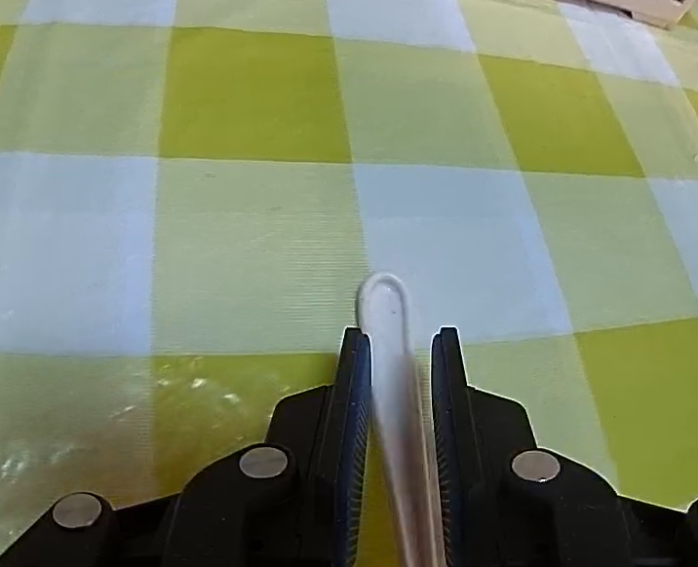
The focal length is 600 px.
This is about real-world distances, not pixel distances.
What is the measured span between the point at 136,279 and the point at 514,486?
10.3 cm

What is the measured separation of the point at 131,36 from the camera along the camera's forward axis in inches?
7.01

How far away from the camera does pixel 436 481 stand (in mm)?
133

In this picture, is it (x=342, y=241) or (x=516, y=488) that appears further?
(x=342, y=241)

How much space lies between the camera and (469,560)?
0.07 m

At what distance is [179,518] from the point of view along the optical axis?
7.0cm

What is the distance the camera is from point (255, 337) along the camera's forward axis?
0.14 meters

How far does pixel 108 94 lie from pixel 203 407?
0.10 m

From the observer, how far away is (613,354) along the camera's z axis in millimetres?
162

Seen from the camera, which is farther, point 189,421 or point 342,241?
point 342,241

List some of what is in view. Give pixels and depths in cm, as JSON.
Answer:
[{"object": "checked tablecloth", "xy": [88, 145], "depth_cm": 15.6}, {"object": "pink-and-white plastic spoon", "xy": [413, 543], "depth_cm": 12.7}]

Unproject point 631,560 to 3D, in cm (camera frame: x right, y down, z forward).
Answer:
(3.2, 3.4, 5.9)

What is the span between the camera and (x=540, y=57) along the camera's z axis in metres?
0.22

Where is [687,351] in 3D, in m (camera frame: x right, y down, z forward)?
(0.106, 0.024, 0.169)

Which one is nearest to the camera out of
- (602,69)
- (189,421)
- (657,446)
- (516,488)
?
(516,488)

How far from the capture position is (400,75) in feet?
0.65

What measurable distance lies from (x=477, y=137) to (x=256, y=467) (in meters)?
0.14

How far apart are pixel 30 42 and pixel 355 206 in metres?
0.12
